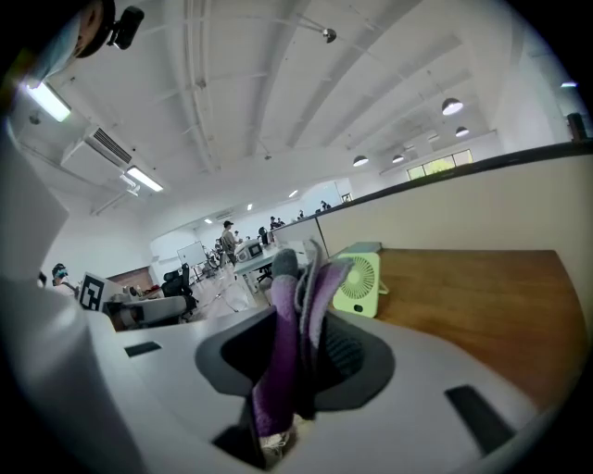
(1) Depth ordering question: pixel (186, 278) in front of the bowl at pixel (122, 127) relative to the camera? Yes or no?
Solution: No bowl in view, so I can't say.
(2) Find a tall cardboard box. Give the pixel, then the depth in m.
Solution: I can't tell, because I don't see any tall cardboard box.
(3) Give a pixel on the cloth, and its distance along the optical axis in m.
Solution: (295, 325), 0.09 meters
